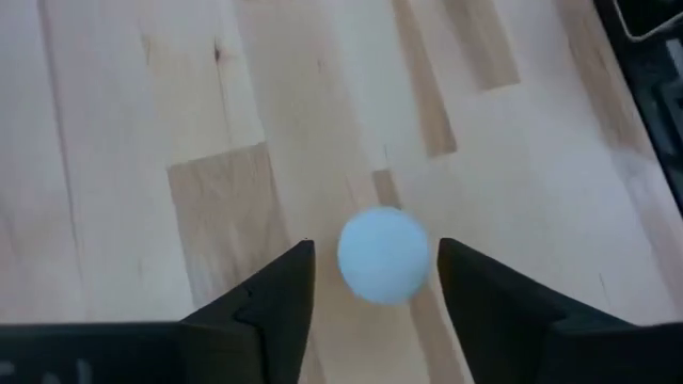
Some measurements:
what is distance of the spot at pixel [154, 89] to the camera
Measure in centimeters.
16.1 centimeters
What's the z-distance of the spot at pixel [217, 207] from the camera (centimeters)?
15.5 centimeters
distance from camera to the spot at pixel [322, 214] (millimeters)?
157 millimeters
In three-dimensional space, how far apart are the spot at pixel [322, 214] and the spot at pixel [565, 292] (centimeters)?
11.8 centimeters
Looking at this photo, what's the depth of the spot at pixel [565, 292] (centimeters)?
15.9 centimeters
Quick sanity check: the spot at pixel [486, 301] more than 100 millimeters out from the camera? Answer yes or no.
No
